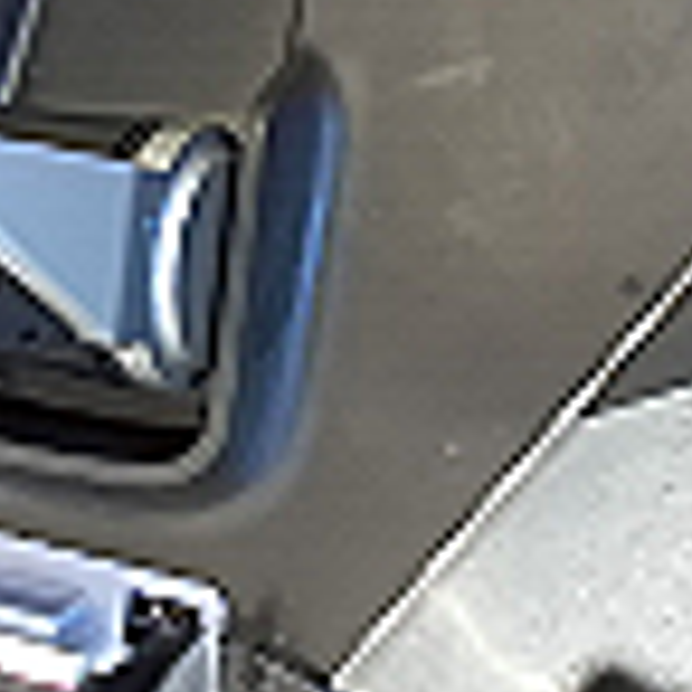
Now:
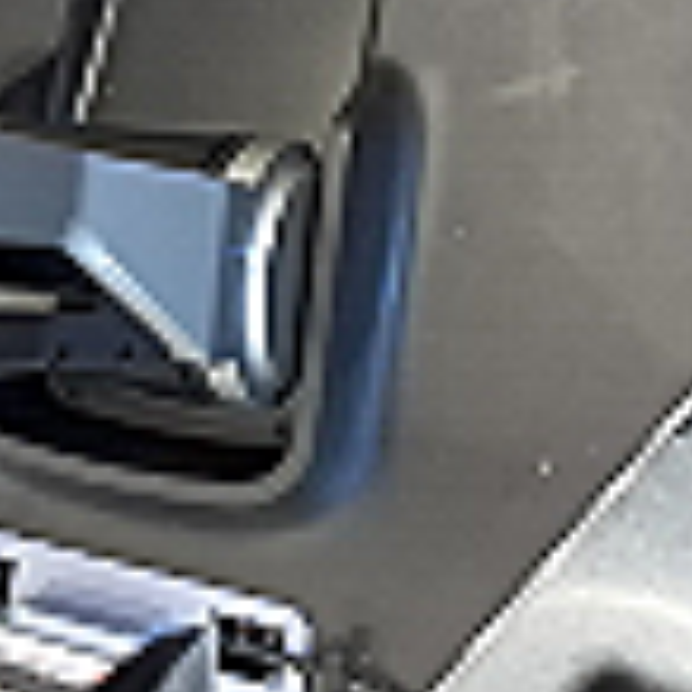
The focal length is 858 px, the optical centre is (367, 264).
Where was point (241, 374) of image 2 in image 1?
[154, 356]
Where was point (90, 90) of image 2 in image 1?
[14, 71]
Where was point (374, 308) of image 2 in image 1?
[290, 292]
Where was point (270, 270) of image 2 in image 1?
[184, 253]
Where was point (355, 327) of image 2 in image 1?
[270, 310]
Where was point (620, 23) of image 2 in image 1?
[535, 16]
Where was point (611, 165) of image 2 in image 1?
[523, 155]
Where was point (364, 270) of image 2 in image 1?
[281, 254]
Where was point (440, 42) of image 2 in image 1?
[361, 31]
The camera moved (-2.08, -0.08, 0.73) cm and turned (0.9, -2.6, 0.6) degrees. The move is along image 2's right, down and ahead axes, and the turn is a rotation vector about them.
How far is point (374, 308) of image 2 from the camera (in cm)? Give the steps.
Match in image 1: (290, 292)
Lens distortion: small
With the camera's turn undone = (290, 292) rotated by (-0.9, 2.6, -0.6) degrees = (329, 306)
Shift in x = 329 - 374 = -45 px
Pixels from centre = 329 - 367 = -38 px
Depth = (focal length · move right - pixels from centre · move ahead) / shift = (858 · (-2.08) - (-38) · 0.73) / (-45) = (-1784.64 - (-27.74)) / (-45) = -1756.9 / (-45) = 39.0 cm
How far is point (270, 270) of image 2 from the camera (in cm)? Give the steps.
Match in image 1: (184, 253)
Lens distortion: small
With the camera's turn undone = (184, 253) rotated by (-0.9, 2.6, -0.6) degrees = (224, 268)
Shift in x = 224 - 270 = -46 px
Pixels from centre = 224 - 367 = -143 px
Depth = (focal length · move right - pixels from centre · move ahead) / shift = (858 · (-2.08) - (-143) · 0.73) / (-46) = (-1784.64 - (-104.39)) / (-46) = -1680.25 / (-46) = 36.5 cm
